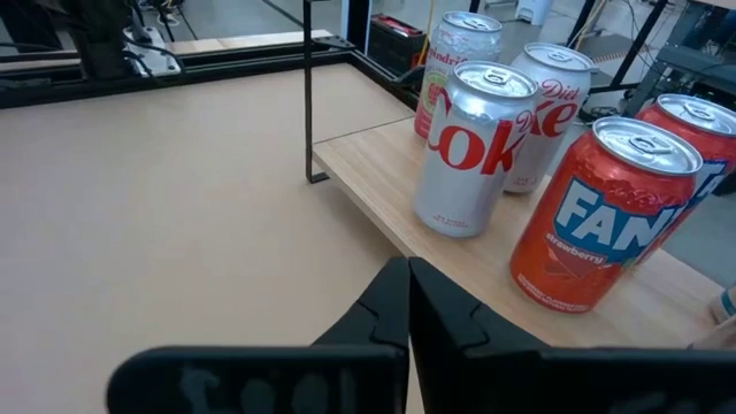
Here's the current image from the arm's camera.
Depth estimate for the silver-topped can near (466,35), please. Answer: Roughly 32.9 centimetres.
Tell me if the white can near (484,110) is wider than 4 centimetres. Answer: Yes.
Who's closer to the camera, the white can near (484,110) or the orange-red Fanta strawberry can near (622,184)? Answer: The orange-red Fanta strawberry can.
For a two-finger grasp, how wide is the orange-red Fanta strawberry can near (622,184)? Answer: Roughly 6.2 centimetres.
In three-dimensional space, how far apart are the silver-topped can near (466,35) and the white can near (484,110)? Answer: Roughly 13.8 centimetres.
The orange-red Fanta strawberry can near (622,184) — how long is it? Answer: Roughly 12.5 centimetres.
